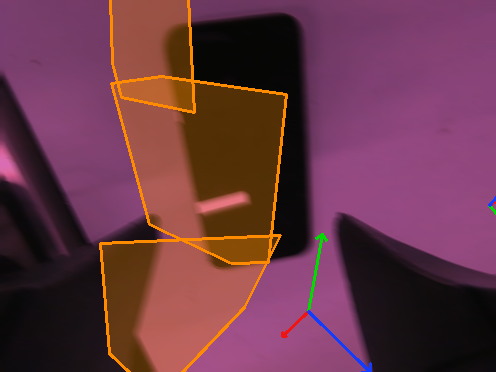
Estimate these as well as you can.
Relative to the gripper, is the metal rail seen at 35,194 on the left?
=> Yes
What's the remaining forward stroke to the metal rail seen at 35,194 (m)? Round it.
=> About 0.02m
